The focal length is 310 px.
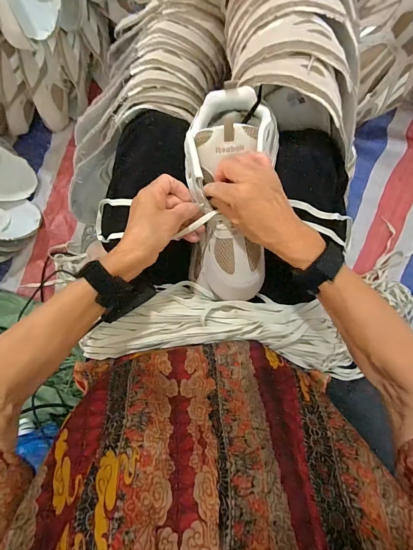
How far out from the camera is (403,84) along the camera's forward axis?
58.7 cm

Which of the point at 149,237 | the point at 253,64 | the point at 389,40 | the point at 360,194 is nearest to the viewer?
the point at 149,237

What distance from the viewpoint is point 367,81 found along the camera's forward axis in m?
0.582

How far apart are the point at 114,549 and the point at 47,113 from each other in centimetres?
70.8

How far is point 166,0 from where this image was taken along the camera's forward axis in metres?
0.458

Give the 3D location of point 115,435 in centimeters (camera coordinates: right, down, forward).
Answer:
(-6.7, 11.8, 23.1)

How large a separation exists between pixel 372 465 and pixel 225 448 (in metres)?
0.108

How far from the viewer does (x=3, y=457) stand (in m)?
0.227

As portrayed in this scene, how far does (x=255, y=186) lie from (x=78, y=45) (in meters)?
0.543

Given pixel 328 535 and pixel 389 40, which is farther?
pixel 389 40

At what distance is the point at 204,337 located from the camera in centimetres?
39.1

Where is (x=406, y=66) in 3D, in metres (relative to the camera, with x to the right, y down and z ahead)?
(0.355, -0.369, 0.556)

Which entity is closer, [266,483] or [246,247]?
[266,483]

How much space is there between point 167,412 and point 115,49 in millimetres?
590

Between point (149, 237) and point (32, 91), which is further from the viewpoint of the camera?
point (32, 91)

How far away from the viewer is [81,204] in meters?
0.536

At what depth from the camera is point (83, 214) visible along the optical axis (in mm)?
542

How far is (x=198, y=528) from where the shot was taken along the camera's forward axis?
7.18 inches

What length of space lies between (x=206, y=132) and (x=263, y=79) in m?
0.097

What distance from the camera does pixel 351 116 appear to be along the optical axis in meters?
0.420

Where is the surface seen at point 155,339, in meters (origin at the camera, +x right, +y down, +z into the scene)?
(-0.065, 0.082, 0.396)

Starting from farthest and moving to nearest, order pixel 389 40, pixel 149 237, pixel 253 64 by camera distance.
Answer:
pixel 389 40, pixel 253 64, pixel 149 237

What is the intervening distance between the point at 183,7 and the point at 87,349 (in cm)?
50.7
